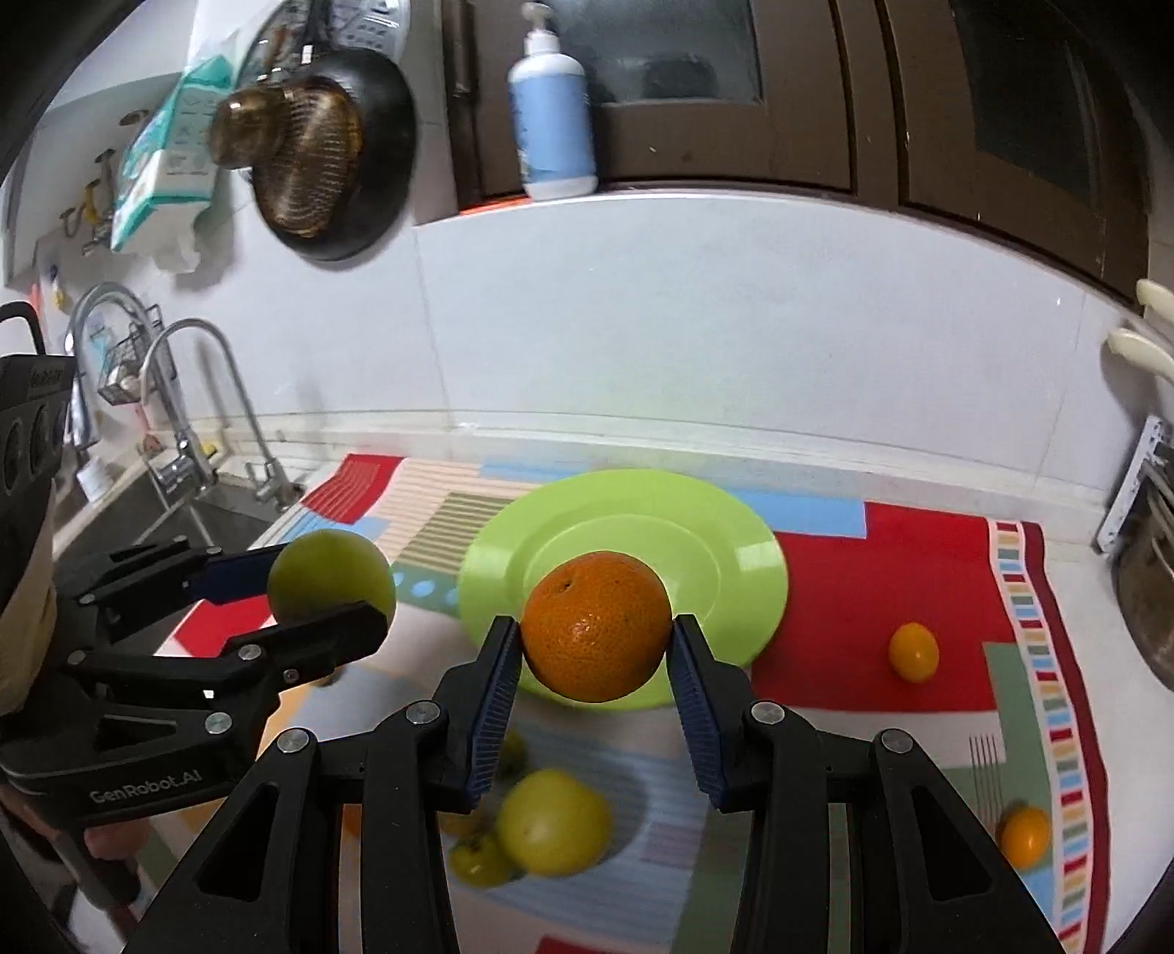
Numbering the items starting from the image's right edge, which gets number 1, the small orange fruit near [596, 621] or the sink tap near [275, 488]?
the small orange fruit
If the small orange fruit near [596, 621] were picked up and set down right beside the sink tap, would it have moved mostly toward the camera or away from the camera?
away from the camera
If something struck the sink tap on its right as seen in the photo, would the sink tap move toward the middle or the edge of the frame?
the edge
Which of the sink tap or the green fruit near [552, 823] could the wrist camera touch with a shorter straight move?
the green fruit
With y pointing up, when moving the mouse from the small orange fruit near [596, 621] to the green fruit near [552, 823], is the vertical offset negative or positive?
negative
